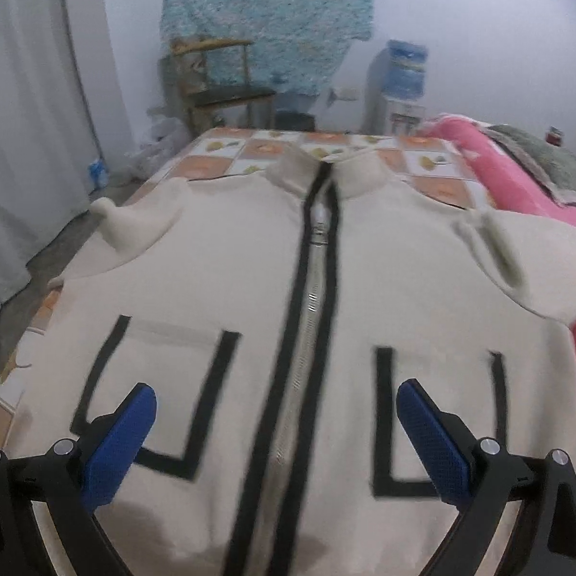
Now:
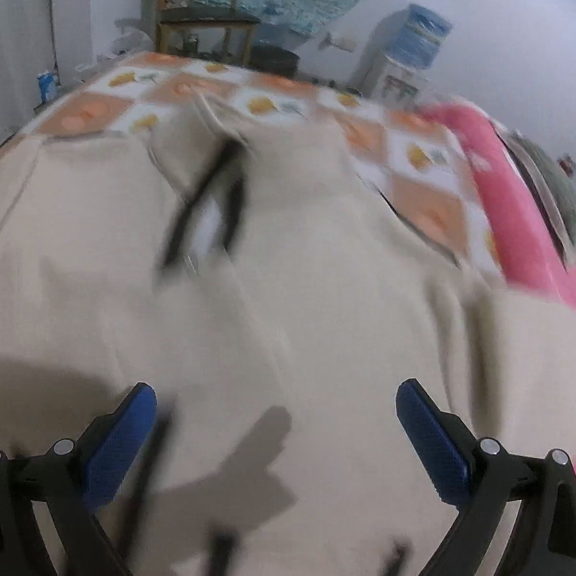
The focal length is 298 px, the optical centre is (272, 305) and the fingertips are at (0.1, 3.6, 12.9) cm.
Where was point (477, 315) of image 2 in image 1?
[488, 231]
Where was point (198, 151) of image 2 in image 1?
[307, 174]
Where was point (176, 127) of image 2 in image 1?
[286, 164]
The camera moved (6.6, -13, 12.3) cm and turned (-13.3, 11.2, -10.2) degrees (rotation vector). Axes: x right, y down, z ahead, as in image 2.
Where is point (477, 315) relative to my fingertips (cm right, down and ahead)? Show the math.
Match in image 1: (488, 231)
Lens distortion: too large to triangulate
Estimated depth ≈ 18.9 cm
Right of the camera ≈ 15.7 cm
Down from the camera ≈ 0.8 cm
From the fingertips = (right, down, depth) − fingertips = (15.7, 0.8, 18.9) − (0.1, 3.6, 12.9) = (15.6, -2.8, 6.0) cm
If I closed now, would that point be between the fingertips? no
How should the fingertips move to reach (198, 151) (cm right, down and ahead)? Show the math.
Match in image 1: (307, 174)
Lens distortion: too large to triangulate
Estimated depth ≈ 18.2 cm
Right of the camera ≈ -5.1 cm
Down from the camera ≈ -10.7 cm
From the fingertips = (right, down, depth) − fingertips = (-5.1, -10.7, 18.2) − (0.1, 3.6, 12.9) = (-5.2, -14.3, 5.3) cm
If I closed now, would that point be between the fingertips? no
